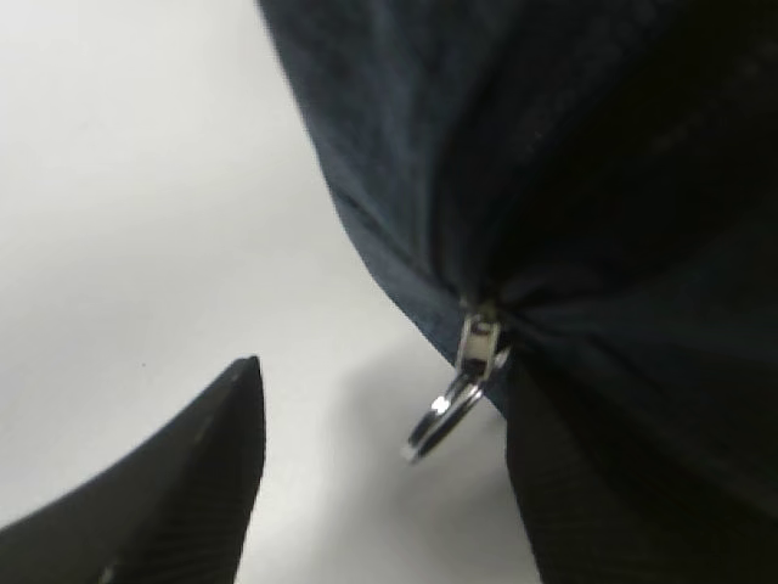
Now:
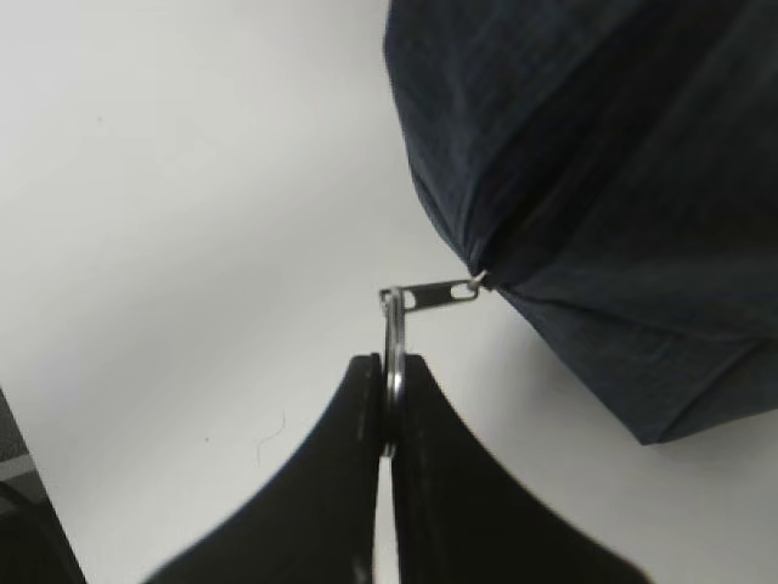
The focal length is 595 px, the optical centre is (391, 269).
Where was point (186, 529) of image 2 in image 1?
out of view
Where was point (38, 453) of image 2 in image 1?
out of view
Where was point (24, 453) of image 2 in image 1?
out of view
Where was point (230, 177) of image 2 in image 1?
[130, 169]
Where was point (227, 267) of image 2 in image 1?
[108, 282]
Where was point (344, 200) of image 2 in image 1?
[270, 212]
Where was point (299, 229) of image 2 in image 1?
[208, 243]
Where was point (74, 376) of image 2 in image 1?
out of view
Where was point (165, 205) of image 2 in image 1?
[43, 196]
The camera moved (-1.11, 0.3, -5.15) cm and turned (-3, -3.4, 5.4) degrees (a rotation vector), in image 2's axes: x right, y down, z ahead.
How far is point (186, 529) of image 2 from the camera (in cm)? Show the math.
Same point in image 1: out of view, so can't triangulate
Depth: about 21.9 cm
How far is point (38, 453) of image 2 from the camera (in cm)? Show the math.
Same point in image 1: out of view, so can't triangulate
Depth: about 23.7 cm
